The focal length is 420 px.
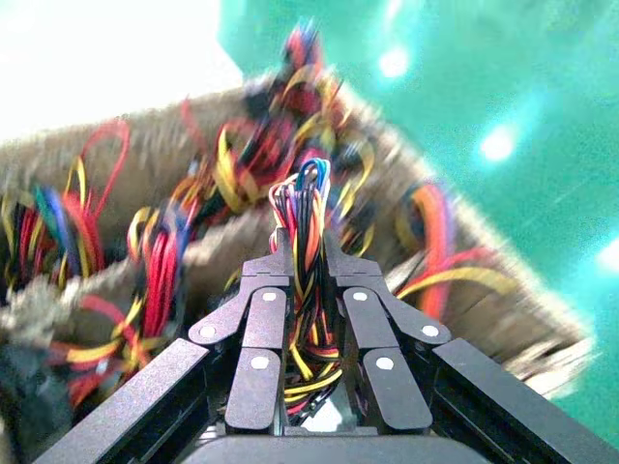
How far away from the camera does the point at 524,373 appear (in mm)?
225

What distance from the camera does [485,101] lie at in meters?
1.87

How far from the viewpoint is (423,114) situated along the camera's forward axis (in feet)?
5.79

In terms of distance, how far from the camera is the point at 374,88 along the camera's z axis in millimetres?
1825

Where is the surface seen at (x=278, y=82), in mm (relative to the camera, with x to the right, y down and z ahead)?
(-20, -93, 262)

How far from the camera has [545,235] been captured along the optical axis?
1467 millimetres

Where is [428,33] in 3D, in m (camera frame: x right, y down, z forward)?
(0.589, -0.989, 2.146)

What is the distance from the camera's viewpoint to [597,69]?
2149mm

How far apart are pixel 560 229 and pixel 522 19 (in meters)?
1.45

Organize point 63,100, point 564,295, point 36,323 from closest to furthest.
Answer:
1. point 36,323
2. point 63,100
3. point 564,295

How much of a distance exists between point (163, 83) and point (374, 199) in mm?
518

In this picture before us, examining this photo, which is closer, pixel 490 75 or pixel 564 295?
pixel 564 295

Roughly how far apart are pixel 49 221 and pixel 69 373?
84 millimetres

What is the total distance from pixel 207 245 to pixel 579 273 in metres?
1.47

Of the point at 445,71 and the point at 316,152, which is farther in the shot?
the point at 445,71

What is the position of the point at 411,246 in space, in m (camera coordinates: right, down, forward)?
(0.066, 0.009, 0.283)

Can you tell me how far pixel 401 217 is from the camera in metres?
0.28

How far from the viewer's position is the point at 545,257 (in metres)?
1.41

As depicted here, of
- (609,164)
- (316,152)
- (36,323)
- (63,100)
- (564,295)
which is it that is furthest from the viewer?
(609,164)

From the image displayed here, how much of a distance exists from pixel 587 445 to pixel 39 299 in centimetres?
23.3

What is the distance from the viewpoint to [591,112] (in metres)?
1.93

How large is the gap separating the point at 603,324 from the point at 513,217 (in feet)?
1.37

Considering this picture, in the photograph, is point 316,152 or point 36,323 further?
point 316,152
